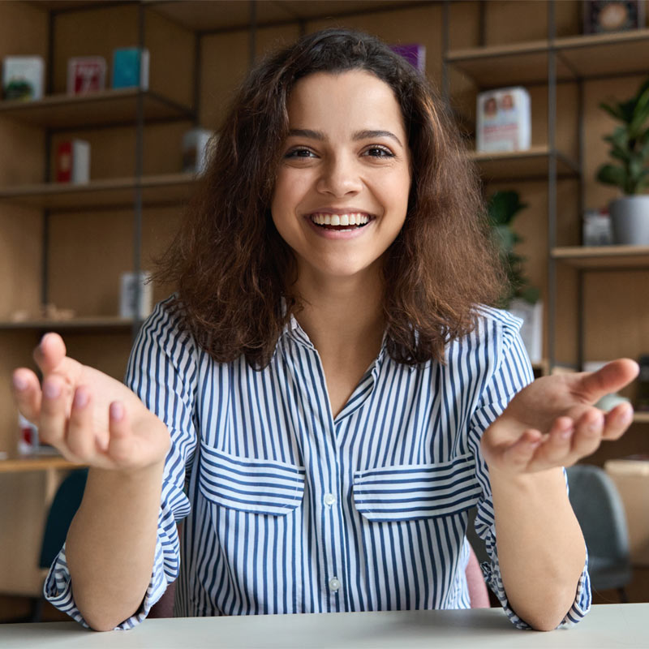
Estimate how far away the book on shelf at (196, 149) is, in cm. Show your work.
Edge pixels: (198, 128), (198, 175)
Actual span ≈ 18.7 cm
Span in pixels = 175 - 128 = 47 px
Focal length ≈ 890 px
Depth = focal length · actual span / span in pixels = 890 · 18.7 / 47 = 354.1 cm
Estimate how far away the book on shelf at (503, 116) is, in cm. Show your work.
Edge pixels: (505, 88), (505, 152)
Actual span ≈ 22.0 cm
Span in pixels = 152 - 88 = 64 px
Depth = focal length · actual span / span in pixels = 890 · 22.0 / 64 = 305.9 cm
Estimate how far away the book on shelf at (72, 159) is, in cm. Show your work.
Edge pixels: (73, 139), (73, 184)
Actual span ≈ 18.9 cm
Span in pixels = 184 - 139 = 45 px
Depth = focal length · actual span / span in pixels = 890 · 18.9 / 45 = 373.8 cm
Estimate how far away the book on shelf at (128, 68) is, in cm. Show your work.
Edge pixels: (130, 46), (130, 88)
Actual span ≈ 16.8 cm
Span in pixels = 88 - 46 = 42 px
Depth = focal length · actual span / span in pixels = 890 · 16.8 / 42 = 356.0 cm
